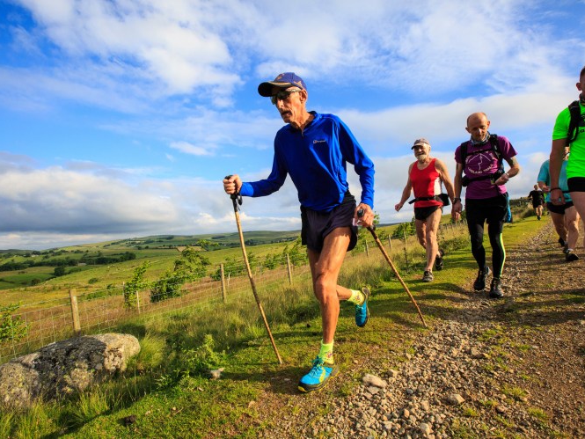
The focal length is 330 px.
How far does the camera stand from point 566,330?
3.17 m

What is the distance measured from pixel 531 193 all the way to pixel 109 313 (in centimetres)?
1541

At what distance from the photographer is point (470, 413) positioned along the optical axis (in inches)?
83.0

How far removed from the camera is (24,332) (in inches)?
633

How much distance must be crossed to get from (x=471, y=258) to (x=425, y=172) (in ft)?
10.3

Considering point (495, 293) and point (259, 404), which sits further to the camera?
point (495, 293)

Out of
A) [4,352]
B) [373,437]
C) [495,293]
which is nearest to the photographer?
[373,437]

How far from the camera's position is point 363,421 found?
2.16 meters

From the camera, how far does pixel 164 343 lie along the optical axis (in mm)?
7042

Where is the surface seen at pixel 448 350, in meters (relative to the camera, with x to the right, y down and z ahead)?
(1.44, 1.21, 3.07)

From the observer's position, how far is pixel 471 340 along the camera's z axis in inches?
127

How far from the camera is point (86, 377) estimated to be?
16.1 feet

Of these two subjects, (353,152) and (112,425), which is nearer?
(112,425)

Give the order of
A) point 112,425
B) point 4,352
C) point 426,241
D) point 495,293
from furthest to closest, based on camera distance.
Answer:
point 4,352 > point 426,241 > point 495,293 > point 112,425

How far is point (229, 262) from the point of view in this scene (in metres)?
23.7

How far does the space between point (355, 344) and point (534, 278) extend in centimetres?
390

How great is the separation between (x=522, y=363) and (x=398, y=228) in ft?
119

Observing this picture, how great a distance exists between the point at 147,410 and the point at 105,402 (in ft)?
2.08

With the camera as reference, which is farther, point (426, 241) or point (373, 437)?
point (426, 241)

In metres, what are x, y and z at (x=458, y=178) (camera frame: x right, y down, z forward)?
(2.81, -0.70, 5.64)

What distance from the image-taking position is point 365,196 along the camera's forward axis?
10.6ft

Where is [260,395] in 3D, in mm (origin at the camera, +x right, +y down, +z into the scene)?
(-257, 1418, 2650)

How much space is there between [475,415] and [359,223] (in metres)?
1.66
